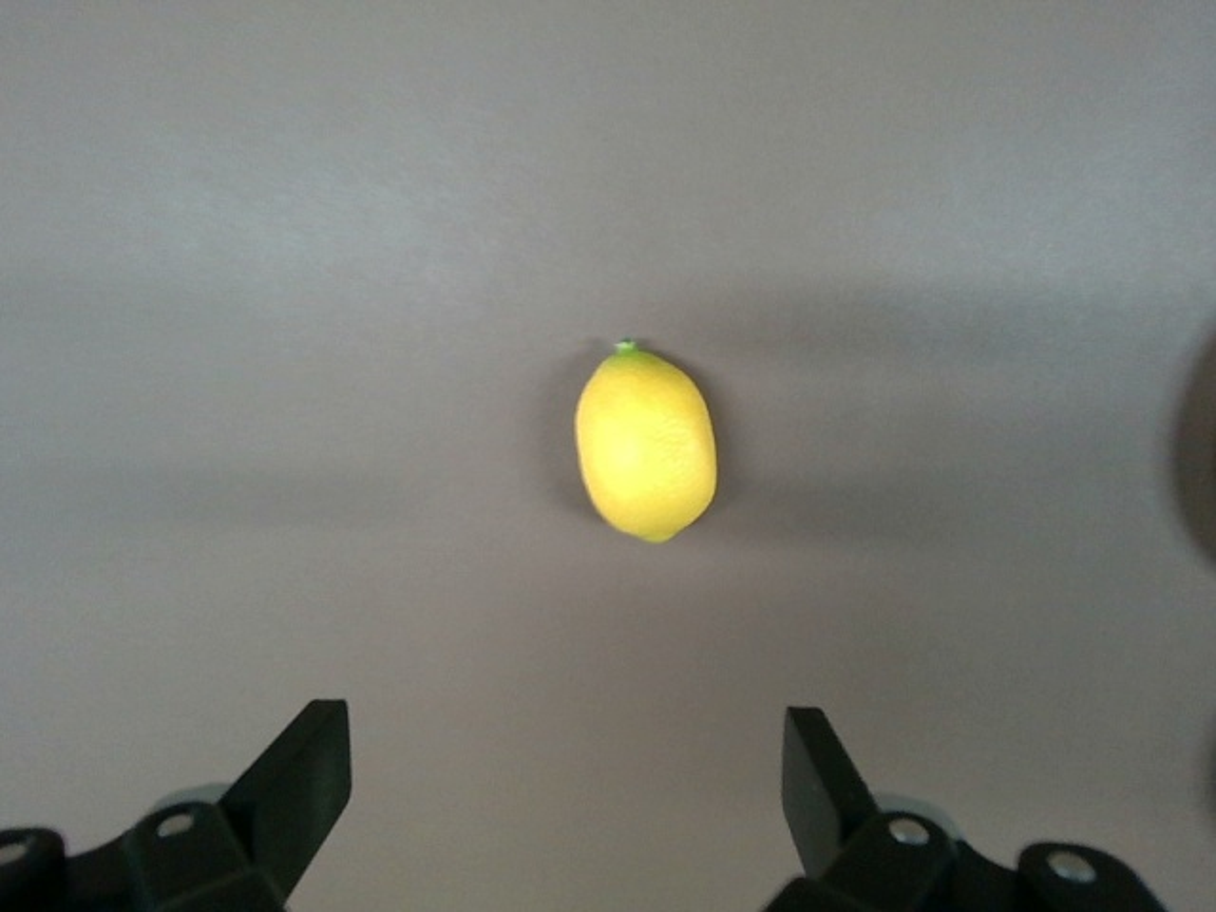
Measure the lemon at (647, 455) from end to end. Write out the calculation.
True span ≈ 9.2 cm
Edge pixels: (631, 341), (659, 541)
Span in the image = √((659 − 631)² + (541 − 341)²) = 202 px
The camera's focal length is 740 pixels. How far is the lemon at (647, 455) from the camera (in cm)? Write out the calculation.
Distance from the camera = focal length × true span ÷ span in the image = 740 × 9.2 ÷ 202 = 33.7 cm
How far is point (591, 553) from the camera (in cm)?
38.7
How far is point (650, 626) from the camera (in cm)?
39.8
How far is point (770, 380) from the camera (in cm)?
36.3
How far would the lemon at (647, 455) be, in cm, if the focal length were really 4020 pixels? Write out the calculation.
Distance from the camera = focal length × true span ÷ span in the image = 4020 × 9.2 ÷ 202 = 183.1 cm
